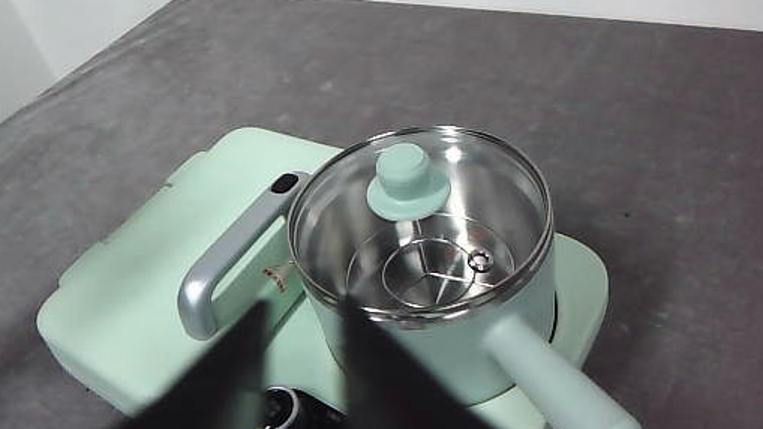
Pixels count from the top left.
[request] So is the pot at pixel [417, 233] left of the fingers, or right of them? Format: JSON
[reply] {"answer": "right"}
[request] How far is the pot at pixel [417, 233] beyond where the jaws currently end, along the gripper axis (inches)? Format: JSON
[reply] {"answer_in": 11.4}
